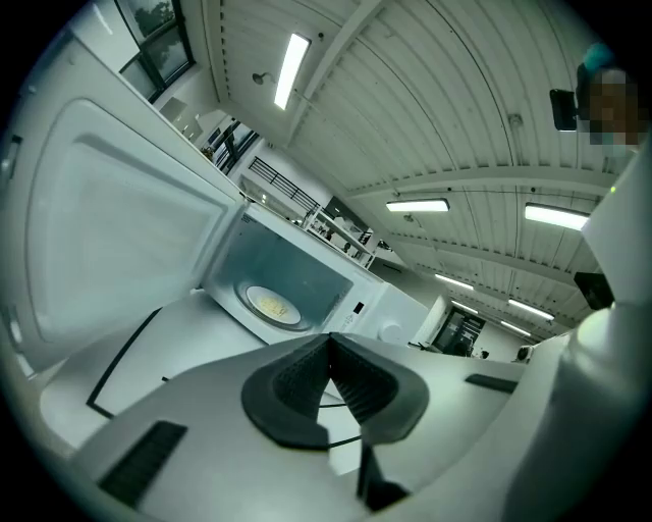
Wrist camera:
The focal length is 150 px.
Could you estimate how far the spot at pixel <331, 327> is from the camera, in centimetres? 28.6 centimetres
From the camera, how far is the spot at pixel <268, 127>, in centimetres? 259.8 centimetres
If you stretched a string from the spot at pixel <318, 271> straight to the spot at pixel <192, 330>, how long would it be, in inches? 16.5 inches
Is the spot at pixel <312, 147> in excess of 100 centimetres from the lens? yes
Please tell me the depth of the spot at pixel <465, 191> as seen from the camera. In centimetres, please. 165.6 centimetres
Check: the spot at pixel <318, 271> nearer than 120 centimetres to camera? yes
